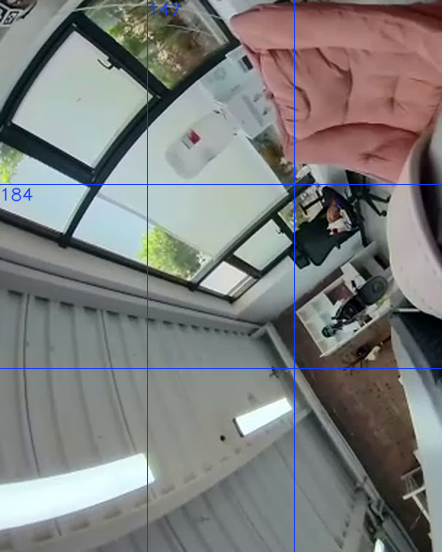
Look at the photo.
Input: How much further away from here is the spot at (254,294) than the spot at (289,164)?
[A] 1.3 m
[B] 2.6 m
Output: A
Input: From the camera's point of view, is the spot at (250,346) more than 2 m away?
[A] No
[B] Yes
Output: B
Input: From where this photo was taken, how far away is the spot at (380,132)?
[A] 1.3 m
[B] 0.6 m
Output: B
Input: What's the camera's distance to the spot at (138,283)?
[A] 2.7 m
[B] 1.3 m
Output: A
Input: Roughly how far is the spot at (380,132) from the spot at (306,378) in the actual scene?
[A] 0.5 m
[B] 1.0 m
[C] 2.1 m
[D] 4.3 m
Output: D
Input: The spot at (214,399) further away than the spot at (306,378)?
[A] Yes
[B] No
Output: B
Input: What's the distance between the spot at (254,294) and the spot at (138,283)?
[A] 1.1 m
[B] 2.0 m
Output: B
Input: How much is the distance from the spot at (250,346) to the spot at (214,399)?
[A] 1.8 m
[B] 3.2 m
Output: A
